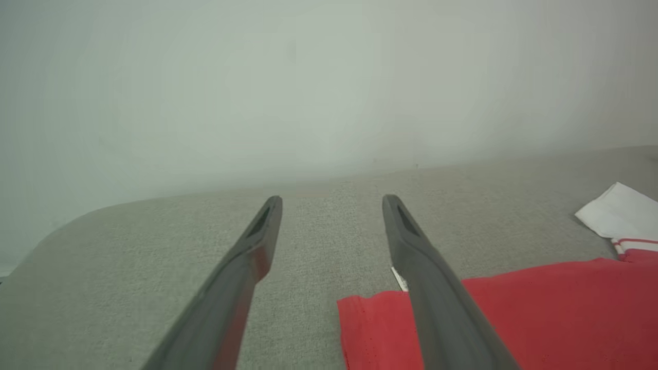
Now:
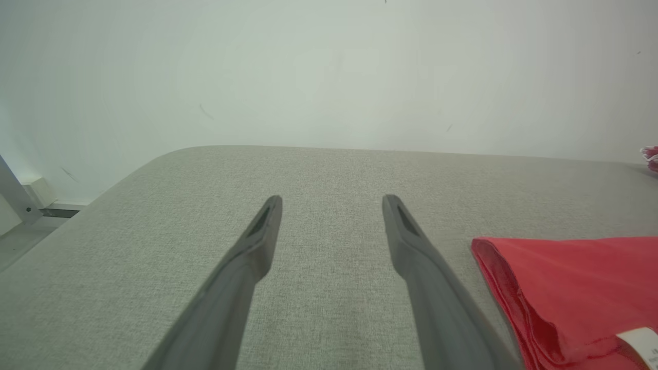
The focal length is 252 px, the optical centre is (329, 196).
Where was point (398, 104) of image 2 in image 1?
[375, 104]
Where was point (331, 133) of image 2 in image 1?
[293, 149]
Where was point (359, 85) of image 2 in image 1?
[322, 84]
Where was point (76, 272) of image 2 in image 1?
out of view
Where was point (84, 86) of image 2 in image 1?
out of view
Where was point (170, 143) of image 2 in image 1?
[70, 192]
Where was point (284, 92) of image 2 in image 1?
[218, 104]
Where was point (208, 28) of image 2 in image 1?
[78, 23]
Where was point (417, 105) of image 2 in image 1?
[399, 103]
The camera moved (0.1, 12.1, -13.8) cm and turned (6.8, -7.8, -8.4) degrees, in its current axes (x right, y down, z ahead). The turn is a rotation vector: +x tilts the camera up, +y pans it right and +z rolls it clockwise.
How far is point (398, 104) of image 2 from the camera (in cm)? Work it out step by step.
In image 1: (375, 104)
Lens distortion: small
Corrected for the turn = (375, 104) rotated by (-6.8, 7.8, 8.4) degrees = (420, 144)
Disparity in y = 144 - 104 = 40 px
Pixels from centre = 144 - 196 = -52 px
Depth = (focal length · move down - pixels from centre · move ahead) / disparity = (252 · 12.1 - (-52) · (-13.8)) / 40 = (3049.2 - 717.6) / 40 = 2331.6 / 40 = 58.3 cm
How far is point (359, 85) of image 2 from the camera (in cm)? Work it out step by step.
In image 1: (322, 84)
Lens distortion: small
Corrected for the turn = (322, 84) rotated by (-6.8, 7.8, 8.4) degrees = (370, 120)
Disparity in y = 120 - 85 = 35 px
Pixels from centre = 120 - 196 = -76 px
Depth = (focal length · move down - pixels from centre · move ahead) / disparity = (252 · 12.1 - (-76) · (-13.8)) / 35 = (3049.2 - 1048.8) / 35 = 2000.4 / 35 = 57.2 cm
